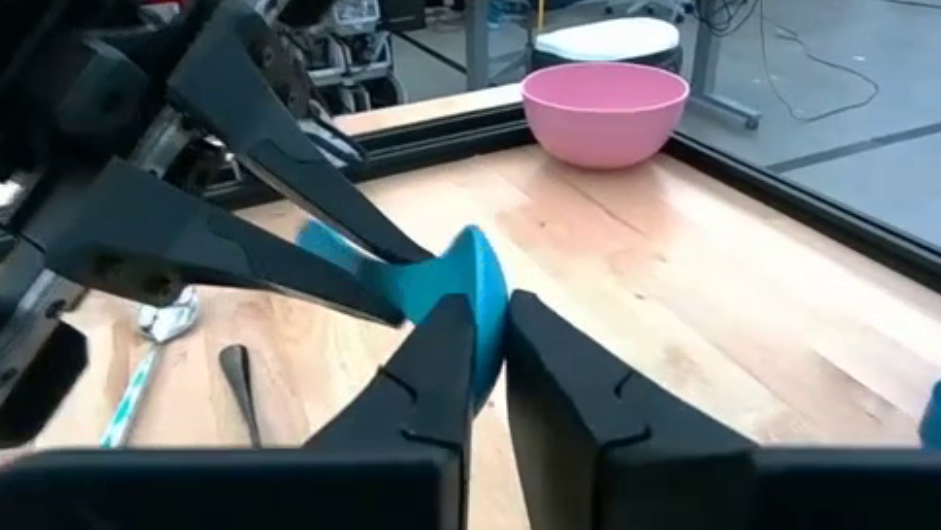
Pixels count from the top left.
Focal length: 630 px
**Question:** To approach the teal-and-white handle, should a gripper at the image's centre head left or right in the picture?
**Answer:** left

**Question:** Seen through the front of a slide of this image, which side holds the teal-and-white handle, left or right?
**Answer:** left

